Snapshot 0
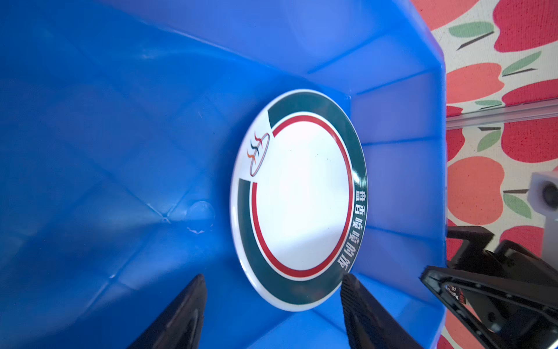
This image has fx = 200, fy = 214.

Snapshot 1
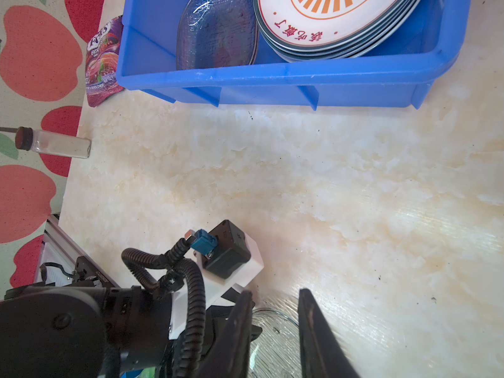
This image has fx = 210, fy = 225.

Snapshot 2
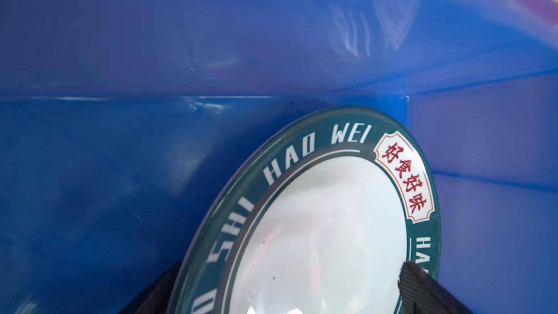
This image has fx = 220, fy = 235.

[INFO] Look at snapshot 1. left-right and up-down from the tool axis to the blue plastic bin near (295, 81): 19 mm right; 78 mm up.
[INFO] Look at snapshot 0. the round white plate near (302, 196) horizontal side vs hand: Right.
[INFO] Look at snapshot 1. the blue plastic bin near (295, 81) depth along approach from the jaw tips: 121 mm.
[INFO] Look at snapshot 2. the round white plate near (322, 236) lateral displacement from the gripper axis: 17 mm right.
